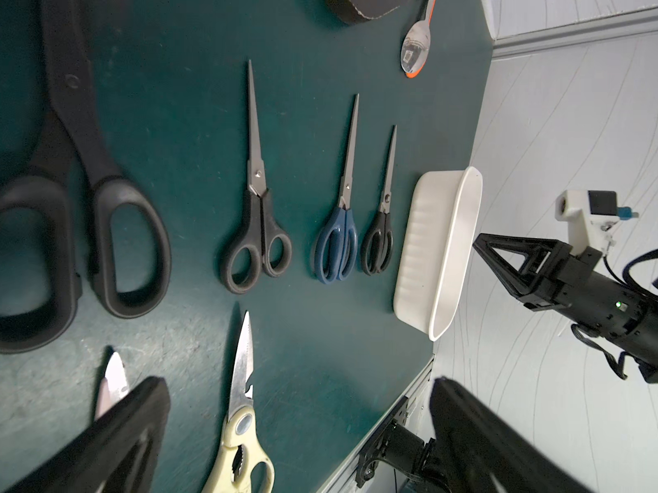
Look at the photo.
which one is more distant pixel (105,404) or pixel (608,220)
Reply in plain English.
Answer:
Pixel (608,220) is further away.
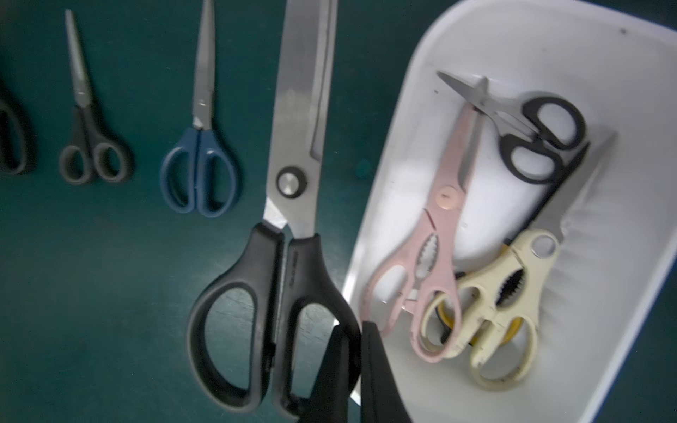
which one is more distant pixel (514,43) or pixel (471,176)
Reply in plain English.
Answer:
Pixel (471,176) is further away.
